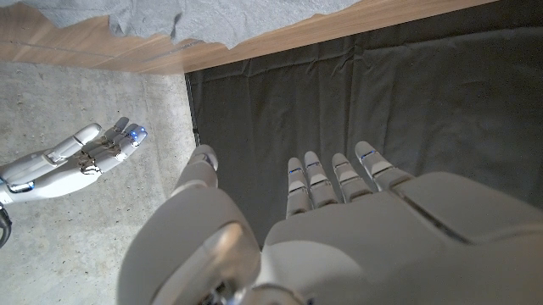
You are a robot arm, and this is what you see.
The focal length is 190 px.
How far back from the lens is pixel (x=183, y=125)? 100.1 cm
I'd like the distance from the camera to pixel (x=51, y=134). 62.0 cm
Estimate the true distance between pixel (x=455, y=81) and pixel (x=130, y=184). 115.8 cm
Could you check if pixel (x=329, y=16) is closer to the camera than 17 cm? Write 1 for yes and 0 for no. 0
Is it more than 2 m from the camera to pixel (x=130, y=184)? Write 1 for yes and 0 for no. 0
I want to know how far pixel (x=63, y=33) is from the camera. 41.2 cm
